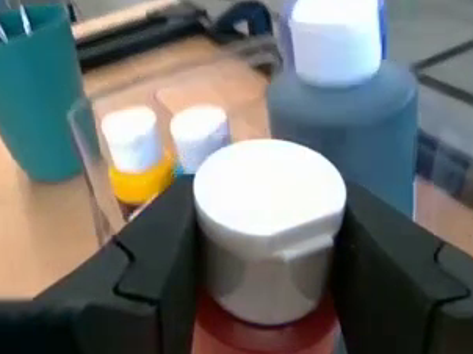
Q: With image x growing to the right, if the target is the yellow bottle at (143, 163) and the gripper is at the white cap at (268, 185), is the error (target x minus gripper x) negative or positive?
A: negative
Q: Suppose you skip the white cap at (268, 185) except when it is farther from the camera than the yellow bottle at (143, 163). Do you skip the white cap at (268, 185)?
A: yes
